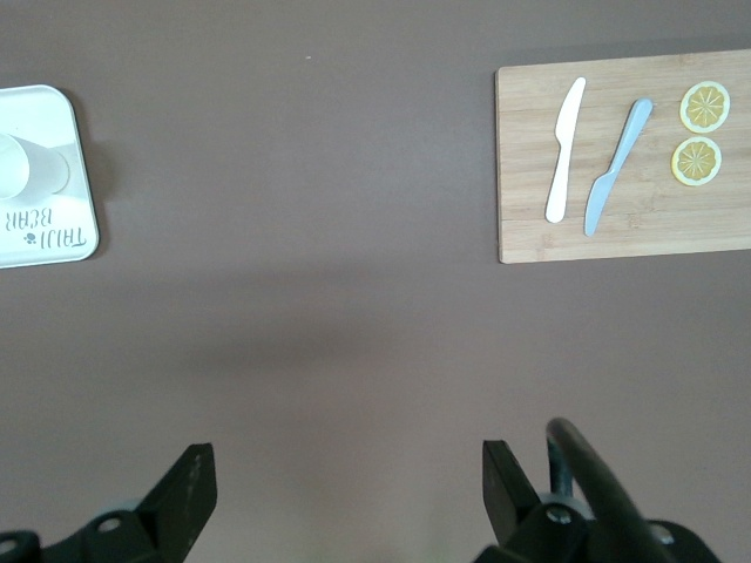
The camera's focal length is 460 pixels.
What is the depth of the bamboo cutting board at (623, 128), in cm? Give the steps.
Real span ≈ 24.2 cm
Edge pixels: (619, 58), (631, 255)
Span in pixels = √((631 − 619)² + (255 − 58)²) = 197 px
Distance from the camera = focal length × real span / span in pixels = 460 × 24.2 / 197 = 56.5 cm
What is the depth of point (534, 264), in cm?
59.6
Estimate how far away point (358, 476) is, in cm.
65.2
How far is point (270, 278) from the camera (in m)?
0.605
